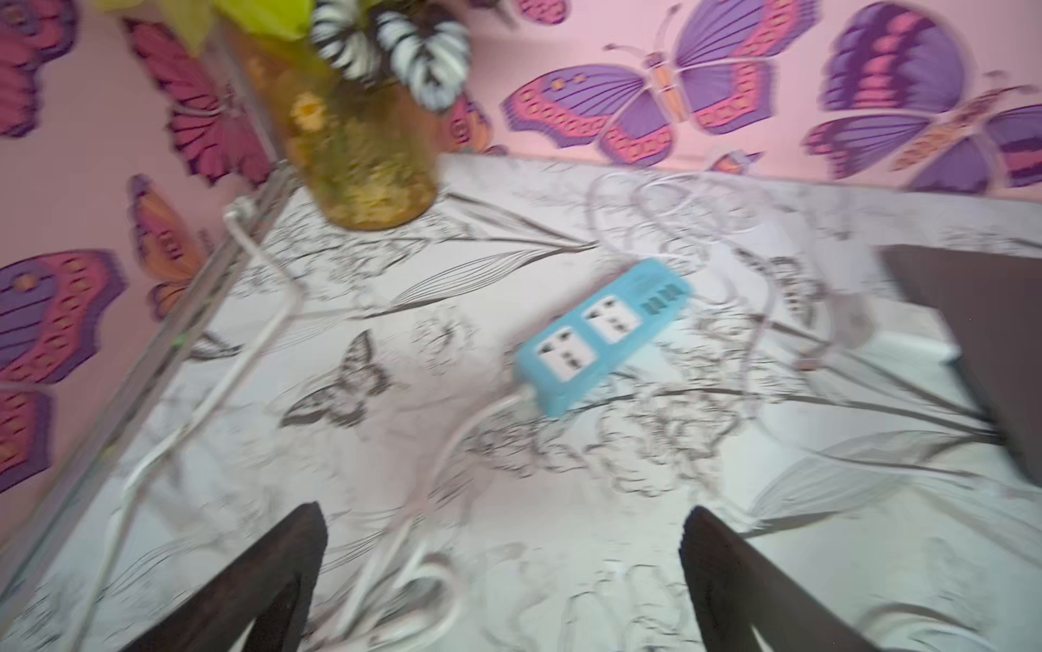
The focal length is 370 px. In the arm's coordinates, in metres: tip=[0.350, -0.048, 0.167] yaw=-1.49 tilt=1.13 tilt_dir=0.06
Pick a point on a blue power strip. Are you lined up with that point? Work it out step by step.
Blue power strip: pixel (588, 343)
Where the gripper would land if lowered straight down: (494, 581)
Error right in the image ≈ 0.067 m
Error up in the image ≈ 0.136 m
Image right, in the arm's axes = (cos(yaw), sin(yaw)) = (cos(-1.49), sin(-1.49)) = (0.081, -0.997)
Image up, in the arm's axes = (-sin(yaw), cos(yaw)) = (0.997, 0.081)
Move = error right · image right + error up · image up = 0.067 · (0.081, -0.997) + 0.136 · (0.997, 0.081) = (0.141, -0.056) m
Target = tip + move = (0.350, -0.048) + (0.141, -0.056) = (0.491, -0.104) m
Distance to move = √(0.141² + (-0.056)²) = 0.152 m
Lined up (within 0.02 m)? 0.152 ≥ 0.02, so no
